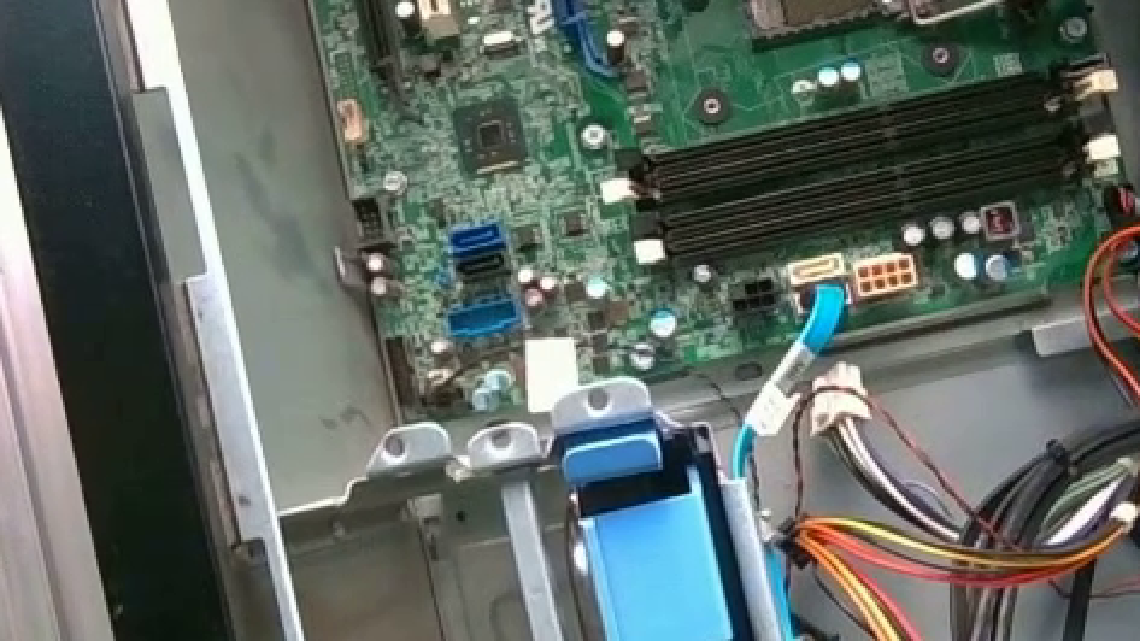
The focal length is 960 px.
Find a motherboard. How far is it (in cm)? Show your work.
Pixel: (661, 87)
Edges: (339, 136), (1087, 19)
Apparent size = sqrt((1087 - 339)^2 + (136 - 19)^2) = 757 px
True size: about 24.5 cm
Distance from the camera = focal length * true size / apparent size = 960 * 24.5 / 757 = 31.1 cm
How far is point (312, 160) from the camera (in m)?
0.29
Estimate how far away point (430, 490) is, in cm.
21.9
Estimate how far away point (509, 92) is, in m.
0.31
